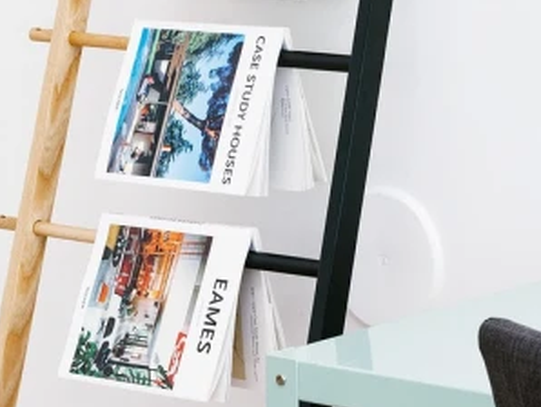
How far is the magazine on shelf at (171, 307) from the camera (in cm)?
217.2
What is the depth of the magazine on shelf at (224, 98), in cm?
218.8
